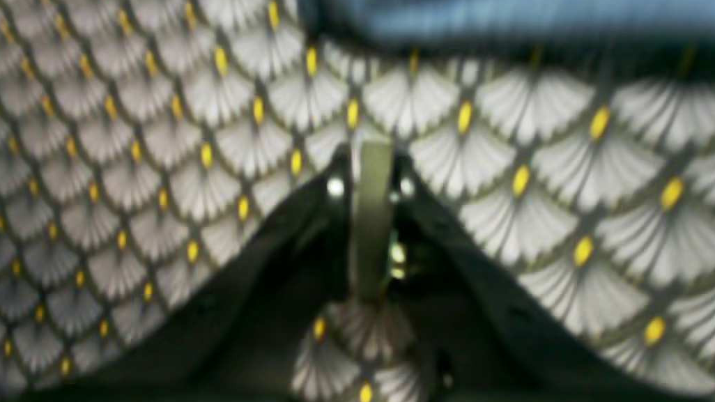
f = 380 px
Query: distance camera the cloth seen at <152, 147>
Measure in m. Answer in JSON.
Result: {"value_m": 0.163}
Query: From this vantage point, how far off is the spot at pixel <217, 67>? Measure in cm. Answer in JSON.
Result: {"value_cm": 15.5}
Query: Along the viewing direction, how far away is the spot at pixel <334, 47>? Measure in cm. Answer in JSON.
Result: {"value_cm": 14.0}
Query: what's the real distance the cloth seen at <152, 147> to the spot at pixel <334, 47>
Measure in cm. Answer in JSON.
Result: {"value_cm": 9.0}
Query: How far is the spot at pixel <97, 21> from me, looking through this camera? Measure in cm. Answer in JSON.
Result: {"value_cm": 17.9}
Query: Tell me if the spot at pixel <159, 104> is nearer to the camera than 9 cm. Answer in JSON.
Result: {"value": false}
